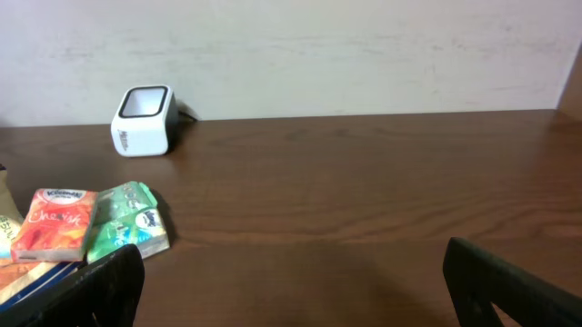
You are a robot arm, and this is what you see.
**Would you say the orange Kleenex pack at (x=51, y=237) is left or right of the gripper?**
left

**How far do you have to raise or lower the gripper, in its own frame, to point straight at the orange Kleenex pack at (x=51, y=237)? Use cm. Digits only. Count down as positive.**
9.8

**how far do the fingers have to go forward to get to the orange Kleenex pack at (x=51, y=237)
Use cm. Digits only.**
13.5

